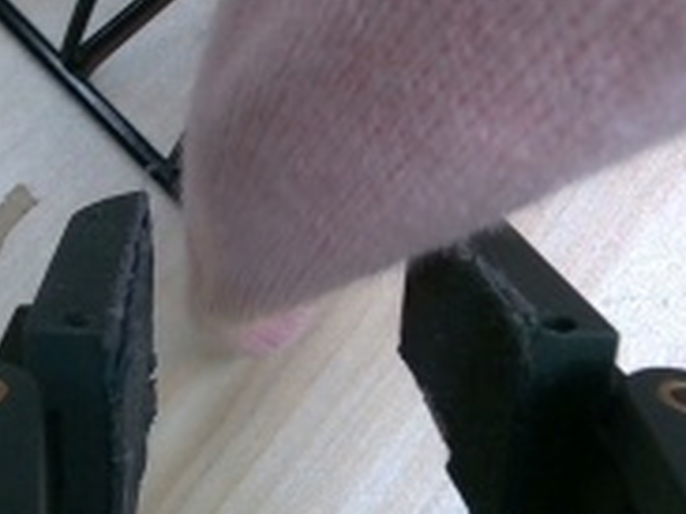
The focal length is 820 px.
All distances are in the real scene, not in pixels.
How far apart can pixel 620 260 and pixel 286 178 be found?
12.0cm

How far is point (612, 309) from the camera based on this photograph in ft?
0.592

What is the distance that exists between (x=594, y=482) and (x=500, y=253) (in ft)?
0.081

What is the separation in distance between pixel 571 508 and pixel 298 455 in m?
0.086

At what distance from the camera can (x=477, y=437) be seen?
0.290 feet

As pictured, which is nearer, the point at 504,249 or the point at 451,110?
the point at 451,110

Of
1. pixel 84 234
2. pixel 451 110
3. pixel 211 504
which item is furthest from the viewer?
pixel 211 504

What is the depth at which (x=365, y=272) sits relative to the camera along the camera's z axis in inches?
3.45

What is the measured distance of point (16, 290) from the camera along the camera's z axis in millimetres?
155

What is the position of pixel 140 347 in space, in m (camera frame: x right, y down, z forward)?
(-0.023, 0.010, 0.092)

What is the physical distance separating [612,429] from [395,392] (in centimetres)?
9.3

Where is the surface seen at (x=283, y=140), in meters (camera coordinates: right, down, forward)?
(-0.006, -0.011, 0.078)

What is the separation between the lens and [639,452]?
0.071 m

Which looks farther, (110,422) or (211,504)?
(211,504)

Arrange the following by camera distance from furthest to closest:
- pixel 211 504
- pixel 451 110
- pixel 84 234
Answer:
pixel 211 504 → pixel 84 234 → pixel 451 110

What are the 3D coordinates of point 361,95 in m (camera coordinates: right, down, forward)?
(0.001, -0.014, 0.069)

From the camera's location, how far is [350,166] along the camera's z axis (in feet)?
0.246

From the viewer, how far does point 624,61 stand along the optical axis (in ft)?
0.193

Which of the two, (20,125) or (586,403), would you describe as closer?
(586,403)

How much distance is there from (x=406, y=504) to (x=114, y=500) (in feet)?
0.316

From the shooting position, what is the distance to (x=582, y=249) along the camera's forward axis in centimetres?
18.1

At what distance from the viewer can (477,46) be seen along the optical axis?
0.203 feet

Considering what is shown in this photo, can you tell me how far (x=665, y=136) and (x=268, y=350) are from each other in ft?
0.353
